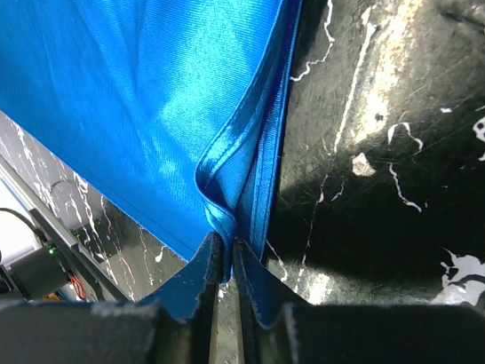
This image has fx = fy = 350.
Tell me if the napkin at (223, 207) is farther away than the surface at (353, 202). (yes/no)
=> yes
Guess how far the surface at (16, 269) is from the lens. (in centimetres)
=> 43.0 centimetres from the camera.
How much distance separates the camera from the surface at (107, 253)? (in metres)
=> Around 0.326 metres.
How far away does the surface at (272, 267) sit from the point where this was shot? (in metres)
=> The surface at (272, 267) sits about 0.142 metres away.
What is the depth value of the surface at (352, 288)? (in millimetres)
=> Somewhere near 114 millimetres.
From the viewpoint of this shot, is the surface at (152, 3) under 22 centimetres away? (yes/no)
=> yes
